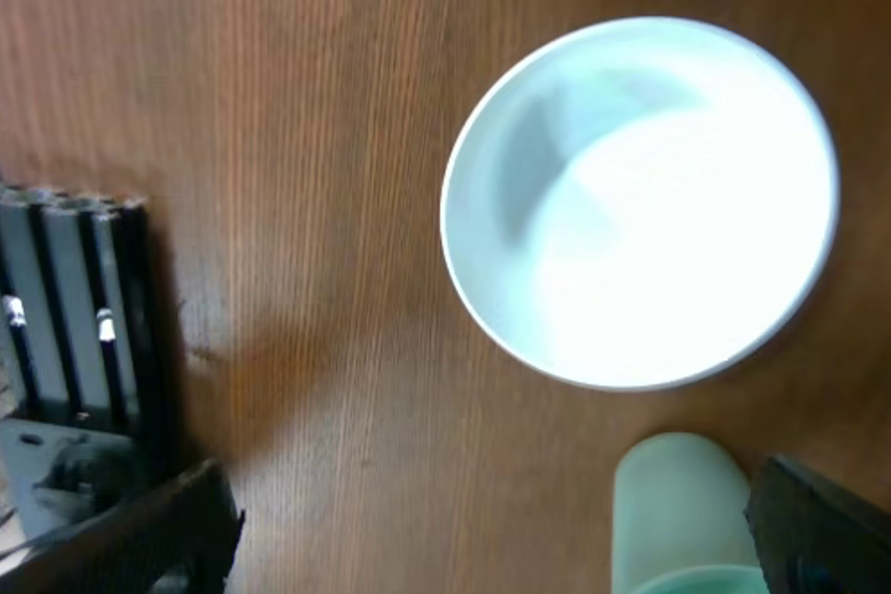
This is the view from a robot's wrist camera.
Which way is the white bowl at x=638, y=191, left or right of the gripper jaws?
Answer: I'm going with right.
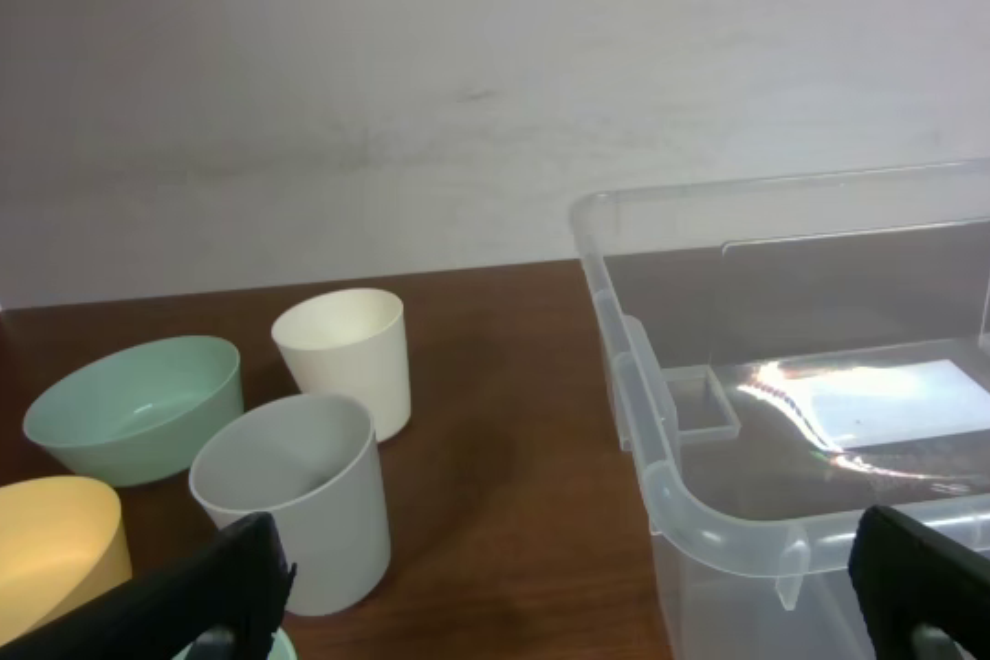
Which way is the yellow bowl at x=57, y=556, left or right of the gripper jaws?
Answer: I'm going with left.
